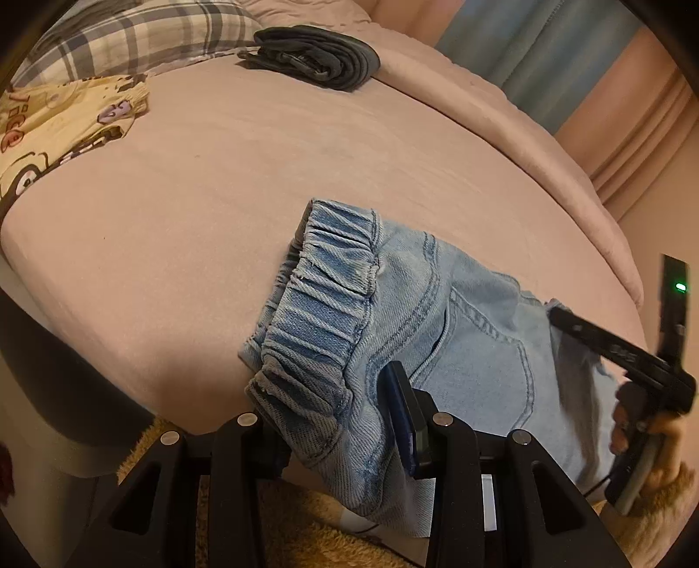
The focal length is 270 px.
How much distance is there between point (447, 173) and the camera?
304 millimetres

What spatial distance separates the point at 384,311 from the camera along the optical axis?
0.118 metres

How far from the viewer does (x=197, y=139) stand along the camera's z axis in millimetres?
185

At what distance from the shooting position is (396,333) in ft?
0.387

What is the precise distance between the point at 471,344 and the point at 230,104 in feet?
1.119

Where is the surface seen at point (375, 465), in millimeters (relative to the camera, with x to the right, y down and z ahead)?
(10, 63, 87)

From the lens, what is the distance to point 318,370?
0.322 feet

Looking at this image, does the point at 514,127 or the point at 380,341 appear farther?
the point at 514,127

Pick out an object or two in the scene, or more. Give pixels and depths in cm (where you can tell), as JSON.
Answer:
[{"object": "tan shaggy rug", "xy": [305, 524]}, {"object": "folded dark garment", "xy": [315, 57]}, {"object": "plaid pillow", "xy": [130, 34]}, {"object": "pink bed", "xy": [261, 174], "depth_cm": 18.6}, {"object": "yellow cartoon-print cloth", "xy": [57, 127]}, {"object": "gathered elastic waistband", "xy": [315, 306], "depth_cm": 11.2}]

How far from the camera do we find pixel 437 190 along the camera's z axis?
0.872 ft

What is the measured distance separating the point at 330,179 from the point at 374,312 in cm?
14.1

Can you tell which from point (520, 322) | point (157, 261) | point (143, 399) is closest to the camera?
point (143, 399)

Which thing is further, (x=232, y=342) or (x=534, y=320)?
(x=534, y=320)

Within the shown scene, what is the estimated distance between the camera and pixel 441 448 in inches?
2.53

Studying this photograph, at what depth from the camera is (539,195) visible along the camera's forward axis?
480 mm

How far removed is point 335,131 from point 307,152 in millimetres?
69

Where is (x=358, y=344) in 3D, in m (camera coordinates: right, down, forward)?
(0.004, 0.019, 0.108)

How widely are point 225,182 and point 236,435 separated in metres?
0.172
